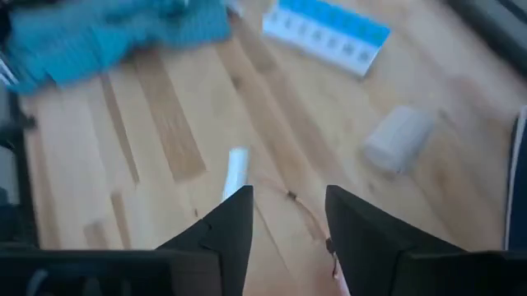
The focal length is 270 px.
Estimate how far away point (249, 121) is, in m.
0.401
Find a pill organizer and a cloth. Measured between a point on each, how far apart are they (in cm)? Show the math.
Pill organizer: at (314, 25), depth ≈ 42.3 cm
Cloth: at (74, 36), depth ≈ 40.5 cm
Offset across the image ≈ 37.2 cm
Depth offset = 42.3 − 40.5 = 1.8 cm
Straight-line distance = √(offset across the image² + depth offset²) = √(37.2² + 1.8²) = 37.2 cm
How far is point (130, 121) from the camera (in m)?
0.408
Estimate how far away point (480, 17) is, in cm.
44.1
